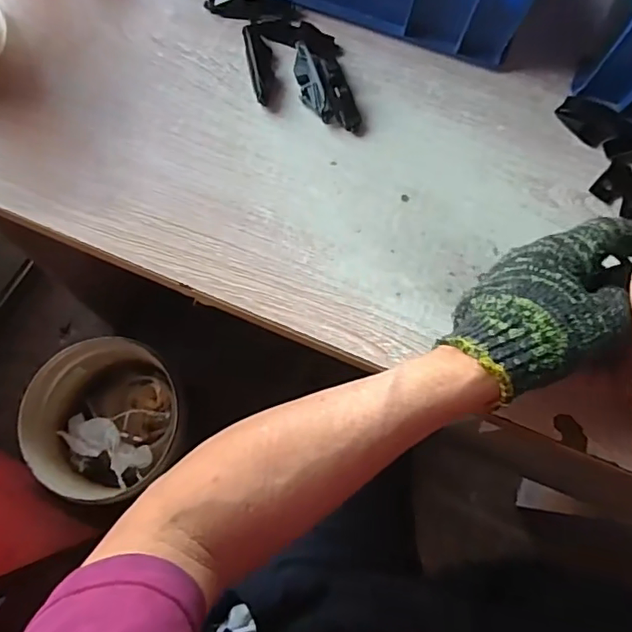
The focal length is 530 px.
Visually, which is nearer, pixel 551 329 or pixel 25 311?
pixel 551 329

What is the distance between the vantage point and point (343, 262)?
0.417m

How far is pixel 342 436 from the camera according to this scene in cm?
32.6

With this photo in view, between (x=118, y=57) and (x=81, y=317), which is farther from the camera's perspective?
(x=81, y=317)

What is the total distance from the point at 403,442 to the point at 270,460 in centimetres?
8.3

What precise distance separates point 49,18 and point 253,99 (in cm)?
21.5

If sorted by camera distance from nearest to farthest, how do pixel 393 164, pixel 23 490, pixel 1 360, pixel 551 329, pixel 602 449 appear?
pixel 551 329 → pixel 602 449 → pixel 393 164 → pixel 23 490 → pixel 1 360

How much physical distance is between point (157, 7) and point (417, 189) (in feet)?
0.979

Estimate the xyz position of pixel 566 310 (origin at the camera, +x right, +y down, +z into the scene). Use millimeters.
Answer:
(145, -4, 320)

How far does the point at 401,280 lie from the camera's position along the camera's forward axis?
0.416 m

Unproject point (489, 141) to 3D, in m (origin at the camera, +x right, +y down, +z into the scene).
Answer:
(0.148, -0.151, 0.454)

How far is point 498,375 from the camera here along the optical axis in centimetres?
31.6

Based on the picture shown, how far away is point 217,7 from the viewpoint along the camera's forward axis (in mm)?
462

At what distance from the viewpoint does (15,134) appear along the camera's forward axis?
43.0cm

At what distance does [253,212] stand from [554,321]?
0.231 meters

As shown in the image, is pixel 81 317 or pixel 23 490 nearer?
pixel 23 490

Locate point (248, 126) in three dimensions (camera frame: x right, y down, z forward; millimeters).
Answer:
(-59, -164, 442)

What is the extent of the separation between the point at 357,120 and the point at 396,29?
10.1cm

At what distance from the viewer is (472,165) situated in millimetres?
447

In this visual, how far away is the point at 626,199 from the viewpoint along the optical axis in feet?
1.454

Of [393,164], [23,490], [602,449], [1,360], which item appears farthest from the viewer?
[1,360]

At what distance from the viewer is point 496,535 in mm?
1089

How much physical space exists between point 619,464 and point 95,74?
1.699ft
